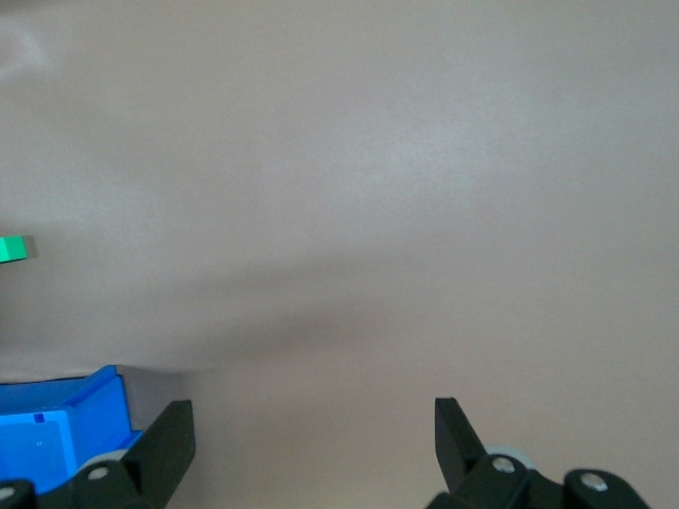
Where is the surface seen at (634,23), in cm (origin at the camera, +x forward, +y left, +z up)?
(55.7, -40.0, 31.8)

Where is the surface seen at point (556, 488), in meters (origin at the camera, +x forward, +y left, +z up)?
(0.102, -0.054, -0.058)

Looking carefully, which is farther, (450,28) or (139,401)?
(139,401)

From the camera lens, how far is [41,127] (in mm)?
623

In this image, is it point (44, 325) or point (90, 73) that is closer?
point (90, 73)

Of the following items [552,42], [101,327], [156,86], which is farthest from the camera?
[101,327]

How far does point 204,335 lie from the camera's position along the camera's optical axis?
2.137 ft

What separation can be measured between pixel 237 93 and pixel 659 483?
0.882 meters

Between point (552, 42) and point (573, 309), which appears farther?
point (573, 309)

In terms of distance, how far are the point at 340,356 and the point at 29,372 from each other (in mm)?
521

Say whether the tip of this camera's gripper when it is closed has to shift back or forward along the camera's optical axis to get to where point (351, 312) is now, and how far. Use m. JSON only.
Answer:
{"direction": "forward", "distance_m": 0.469}

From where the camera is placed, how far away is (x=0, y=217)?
645 millimetres

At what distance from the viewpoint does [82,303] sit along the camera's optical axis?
657 mm

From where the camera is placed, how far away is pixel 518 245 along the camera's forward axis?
23.84 inches

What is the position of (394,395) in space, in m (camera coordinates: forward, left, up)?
(0.646, -0.082, -0.219)

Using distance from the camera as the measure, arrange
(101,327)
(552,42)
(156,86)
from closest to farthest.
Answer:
1. (552,42)
2. (156,86)
3. (101,327)

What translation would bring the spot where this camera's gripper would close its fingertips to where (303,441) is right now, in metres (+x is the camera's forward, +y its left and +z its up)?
(0.502, 0.051, -0.242)

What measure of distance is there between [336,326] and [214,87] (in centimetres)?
40.1

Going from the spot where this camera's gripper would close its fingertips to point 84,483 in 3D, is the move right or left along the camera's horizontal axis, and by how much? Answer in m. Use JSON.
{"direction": "left", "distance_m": 0.053}

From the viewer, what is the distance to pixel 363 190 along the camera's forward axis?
608mm

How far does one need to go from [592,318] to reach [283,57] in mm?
599

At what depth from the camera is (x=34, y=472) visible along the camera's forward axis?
2.282 feet

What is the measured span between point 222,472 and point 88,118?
0.604 metres

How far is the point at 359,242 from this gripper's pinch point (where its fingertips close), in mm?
463

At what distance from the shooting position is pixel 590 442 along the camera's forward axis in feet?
2.093

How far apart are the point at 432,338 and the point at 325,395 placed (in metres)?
0.192

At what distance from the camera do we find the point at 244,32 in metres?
0.588
